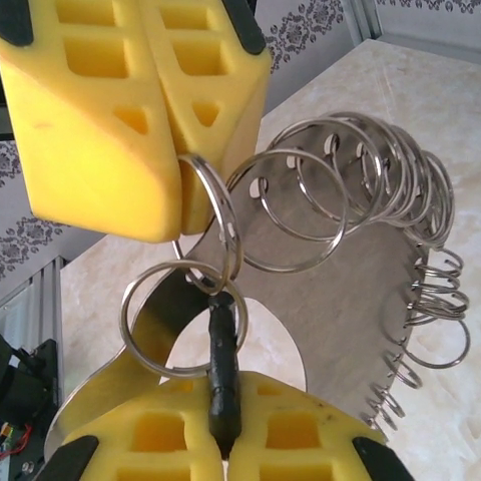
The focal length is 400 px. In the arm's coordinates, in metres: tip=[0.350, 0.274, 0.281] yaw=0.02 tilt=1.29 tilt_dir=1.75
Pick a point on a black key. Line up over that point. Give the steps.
Black key: pixel (221, 346)
Spot straight below the gripper: below the picture
Offset right in the picture ≈ 0.010 m
Offset up in the picture ≈ -0.001 m
Picture right, in the arm's axes = (cos(yaw), sin(yaw)) = (cos(0.02), sin(0.02)) = (1.000, 0.020)
Picture up, in the arm's axes = (-sin(yaw), cos(yaw)) = (-0.020, 1.000)
Move = offset right × picture right + offset up × picture up = 0.010 × (1.000, 0.020) + (-0.001) × (-0.020, 1.000) = (0.010, -0.001) m
Target = tip + move = (0.350, 0.274) + (0.010, -0.001) = (0.360, 0.273) m
Length of the move = √(0.010² + (-0.001)²) = 0.010 m
Lined up to begin with (within 0.02 m)? 0.010 < 0.02, so yes
